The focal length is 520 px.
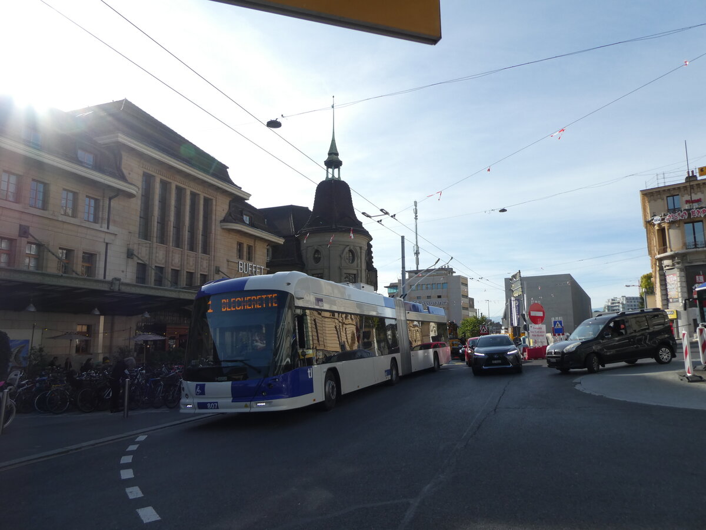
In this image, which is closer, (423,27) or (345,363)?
(423,27)

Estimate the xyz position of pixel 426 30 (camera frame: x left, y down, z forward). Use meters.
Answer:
(-0.59, -1.87, 4.16)

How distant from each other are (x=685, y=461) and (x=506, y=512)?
2.89 m

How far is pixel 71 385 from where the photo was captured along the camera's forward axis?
15.0 metres

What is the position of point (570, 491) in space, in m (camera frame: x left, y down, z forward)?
(-2.10, 2.18, 5.02)

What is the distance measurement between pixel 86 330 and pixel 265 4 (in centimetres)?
2542

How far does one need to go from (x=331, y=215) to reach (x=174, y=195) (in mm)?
24275

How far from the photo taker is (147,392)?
1521 centimetres

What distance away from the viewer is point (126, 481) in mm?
6469

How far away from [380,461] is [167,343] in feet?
88.4

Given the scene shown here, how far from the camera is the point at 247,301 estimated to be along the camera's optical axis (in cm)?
1102

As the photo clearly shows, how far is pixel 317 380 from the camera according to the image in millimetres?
11422

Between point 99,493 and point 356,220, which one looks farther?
point 356,220

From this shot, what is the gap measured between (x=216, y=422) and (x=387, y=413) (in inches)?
155

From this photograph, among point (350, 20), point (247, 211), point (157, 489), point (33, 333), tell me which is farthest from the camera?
point (247, 211)

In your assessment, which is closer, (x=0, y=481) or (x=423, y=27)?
(x=423, y=27)

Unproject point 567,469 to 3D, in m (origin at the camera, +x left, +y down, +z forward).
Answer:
(-2.40, 2.28, 5.83)

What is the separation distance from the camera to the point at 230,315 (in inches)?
431

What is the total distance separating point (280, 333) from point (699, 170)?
20.8 metres

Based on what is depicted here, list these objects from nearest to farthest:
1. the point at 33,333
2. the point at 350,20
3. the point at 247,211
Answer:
the point at 350,20 → the point at 33,333 → the point at 247,211

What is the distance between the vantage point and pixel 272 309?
10.8 meters

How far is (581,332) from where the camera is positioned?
19.3m

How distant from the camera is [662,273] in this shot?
53281 millimetres
